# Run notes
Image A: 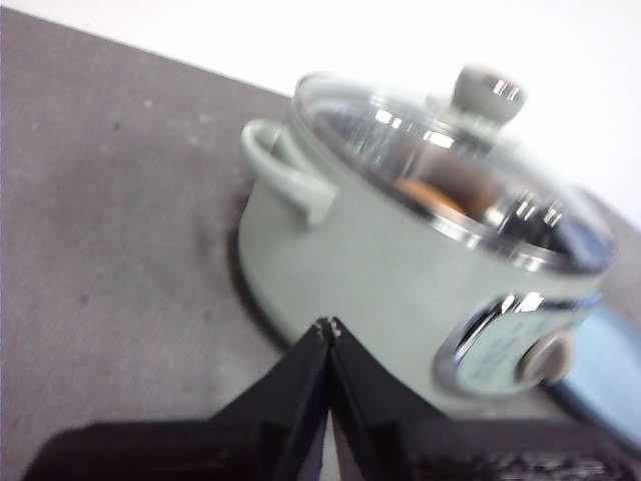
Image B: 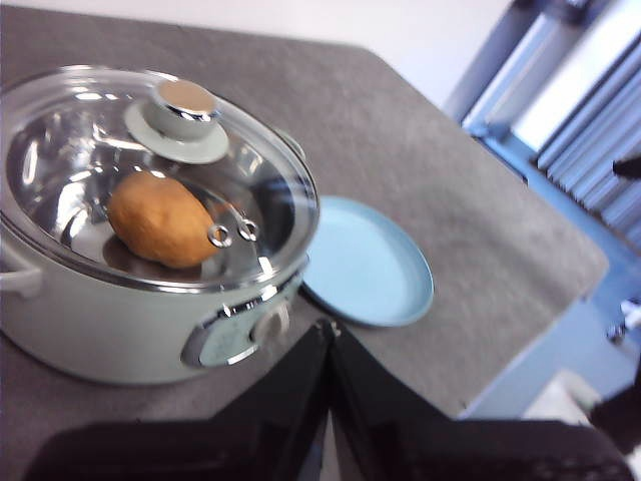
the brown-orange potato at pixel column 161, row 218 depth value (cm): 34.5
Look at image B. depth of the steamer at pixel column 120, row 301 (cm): 26.6
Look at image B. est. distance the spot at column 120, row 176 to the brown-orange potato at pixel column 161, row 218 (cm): 9.1
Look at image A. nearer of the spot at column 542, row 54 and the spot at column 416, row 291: spot at column 416, row 291
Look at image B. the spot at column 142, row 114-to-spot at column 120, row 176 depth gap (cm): 9.0
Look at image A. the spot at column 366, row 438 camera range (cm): 7.5
